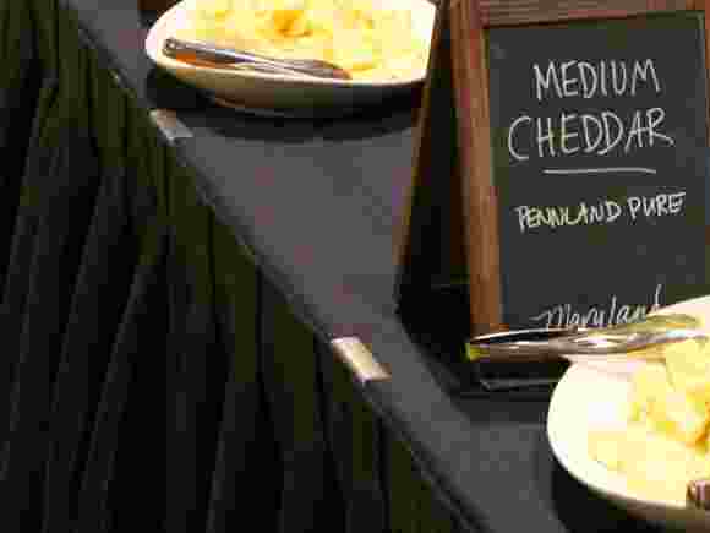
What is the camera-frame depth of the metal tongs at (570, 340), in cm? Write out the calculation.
Edges: (466, 354), (701, 327)
Actual size parallel to the image plane ≈ 15.8 cm
Apparent size = √((701 − 466)² + (354 − 327)²) = 237 px
Focal length ≈ 3000 px
Depth = focal length × actual size / apparent size = 3000 × 15.8 / 237 = 200.0 cm
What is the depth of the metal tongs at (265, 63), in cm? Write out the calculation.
Edges: (163, 47), (349, 76)
Actual size parallel to the image plane ≈ 15.1 cm
Apparent size = √((349 − 163)² + (76 − 47)²) = 188 px
Depth = focal length × actual size / apparent size = 3000 × 15.1 / 188 = 241.0 cm
